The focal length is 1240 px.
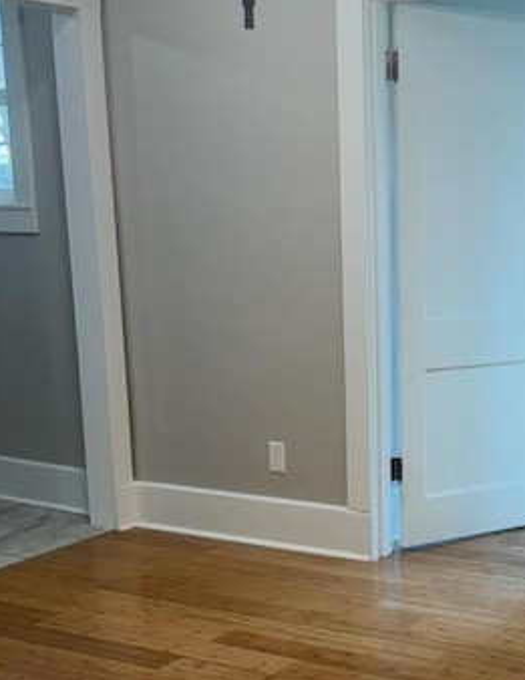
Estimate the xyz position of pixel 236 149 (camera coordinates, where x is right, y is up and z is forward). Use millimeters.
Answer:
(-87, 697, 4823)

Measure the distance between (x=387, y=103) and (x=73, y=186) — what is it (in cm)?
136

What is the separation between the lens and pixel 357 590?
4.28 m

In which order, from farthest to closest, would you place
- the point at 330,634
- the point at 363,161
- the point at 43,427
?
the point at 43,427 → the point at 363,161 → the point at 330,634

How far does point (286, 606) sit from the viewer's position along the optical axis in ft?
13.6

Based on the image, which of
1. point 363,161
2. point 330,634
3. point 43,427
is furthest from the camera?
point 43,427

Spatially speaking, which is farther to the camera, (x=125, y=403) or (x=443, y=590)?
(x=125, y=403)

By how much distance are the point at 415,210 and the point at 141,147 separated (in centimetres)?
115

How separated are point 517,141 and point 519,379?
91 centimetres

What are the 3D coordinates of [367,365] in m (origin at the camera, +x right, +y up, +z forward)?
(0.38, -0.09, 4.57)

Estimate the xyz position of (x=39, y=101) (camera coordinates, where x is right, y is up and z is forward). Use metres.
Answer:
(-0.89, 0.95, 5.38)

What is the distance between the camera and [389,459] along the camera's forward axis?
468cm

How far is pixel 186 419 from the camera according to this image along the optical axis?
510cm

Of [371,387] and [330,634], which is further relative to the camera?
[371,387]

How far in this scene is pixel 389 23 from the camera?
4.54 metres

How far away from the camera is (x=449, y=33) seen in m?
4.65

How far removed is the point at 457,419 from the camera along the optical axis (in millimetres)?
4780

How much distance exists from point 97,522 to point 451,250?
1.90 metres

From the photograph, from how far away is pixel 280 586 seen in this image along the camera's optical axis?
438cm

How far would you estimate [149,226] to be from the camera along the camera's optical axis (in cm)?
511

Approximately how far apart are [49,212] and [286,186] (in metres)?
1.21

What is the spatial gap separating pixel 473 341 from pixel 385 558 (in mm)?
910

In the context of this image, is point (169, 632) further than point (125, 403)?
No
